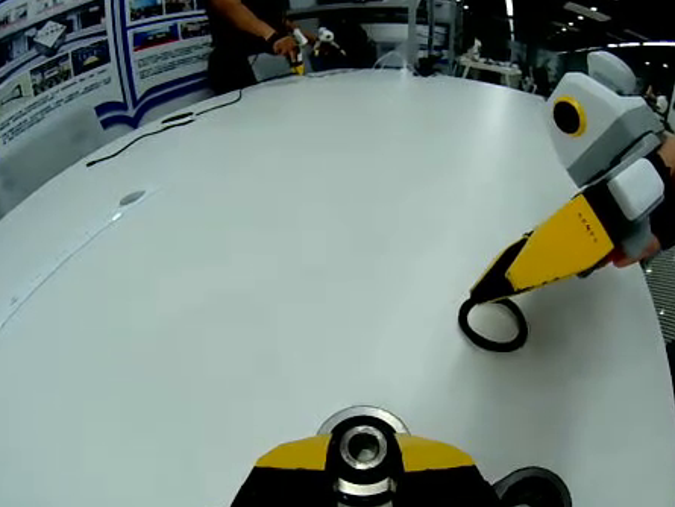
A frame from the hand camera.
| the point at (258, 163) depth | 16.2 in |
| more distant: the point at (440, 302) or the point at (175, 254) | the point at (175, 254) |
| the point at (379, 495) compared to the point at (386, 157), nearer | the point at (379, 495) |
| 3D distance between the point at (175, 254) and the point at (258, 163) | 7.8 in |
